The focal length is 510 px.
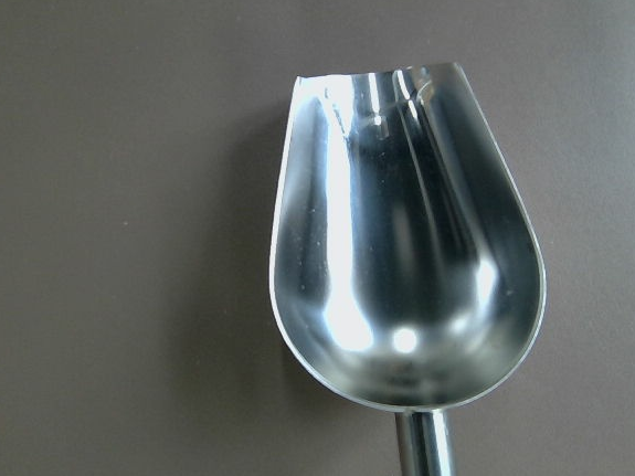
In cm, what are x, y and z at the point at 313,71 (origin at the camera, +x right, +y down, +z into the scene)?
(-0.2, -7.9, 24.1)

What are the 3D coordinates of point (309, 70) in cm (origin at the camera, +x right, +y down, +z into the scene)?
(-0.4, -7.9, 24.1)

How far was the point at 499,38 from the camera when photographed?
0.780ft

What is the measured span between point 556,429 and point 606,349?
0.132ft

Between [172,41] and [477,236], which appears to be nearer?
[477,236]

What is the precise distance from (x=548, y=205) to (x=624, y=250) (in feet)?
0.12

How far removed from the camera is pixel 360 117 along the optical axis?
0.22 metres

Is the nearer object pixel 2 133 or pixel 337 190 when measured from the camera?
pixel 337 190

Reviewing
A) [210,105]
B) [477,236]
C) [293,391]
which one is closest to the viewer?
[477,236]

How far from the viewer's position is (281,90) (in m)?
0.24

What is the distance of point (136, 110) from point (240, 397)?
0.14 meters

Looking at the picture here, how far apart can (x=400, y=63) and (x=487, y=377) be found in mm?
146

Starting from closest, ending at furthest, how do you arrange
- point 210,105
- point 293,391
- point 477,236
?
point 477,236 < point 293,391 < point 210,105

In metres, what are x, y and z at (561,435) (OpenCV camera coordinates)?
(0.102, 0.083, 0.212)

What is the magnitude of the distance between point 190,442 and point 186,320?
0.05 metres

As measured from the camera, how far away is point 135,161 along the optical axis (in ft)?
0.79

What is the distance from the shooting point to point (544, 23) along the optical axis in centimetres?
23.8

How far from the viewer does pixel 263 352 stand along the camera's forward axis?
0.736 feet

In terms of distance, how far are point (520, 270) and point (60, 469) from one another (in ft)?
0.69

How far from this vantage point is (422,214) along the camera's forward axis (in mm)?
208

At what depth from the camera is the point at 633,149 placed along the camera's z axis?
22.7 cm

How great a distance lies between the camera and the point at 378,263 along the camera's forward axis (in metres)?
0.21
